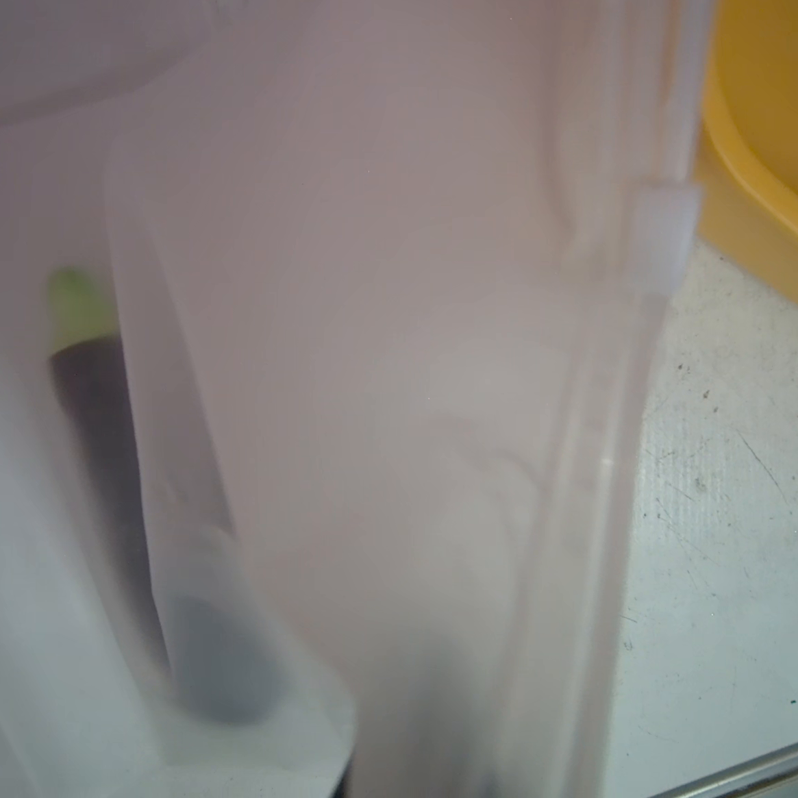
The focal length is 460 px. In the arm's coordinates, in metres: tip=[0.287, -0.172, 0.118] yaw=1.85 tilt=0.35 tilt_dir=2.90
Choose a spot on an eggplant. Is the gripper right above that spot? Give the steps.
Eggplant: at (92, 416)
Going straight down, the gripper lands at: (367, 465)
Gap right in the image: about -0.102 m
Gap up in the image: about 0.025 m
Image right, in the arm's axes = (cos(yaw), sin(yaw)) = (cos(1.85), sin(1.85)) = (-0.276, 0.961)
Image up, in the arm's axes = (-sin(yaw), cos(yaw)) = (-0.961, -0.276)
Move = gap right * image right + gap up * image up = -0.102 * (-0.276, 0.961) + 0.025 * (-0.961, -0.276) = (0.004, -0.105) m
Goal = tip + move = (0.287, -0.172) + (0.004, -0.105) = (0.291, -0.277) m
Length of the move = sqrt(0.004^2 + (-0.105)^2) = 0.105 m
Lined up (within 0.02 m)? 0.105 >= 0.02, so no
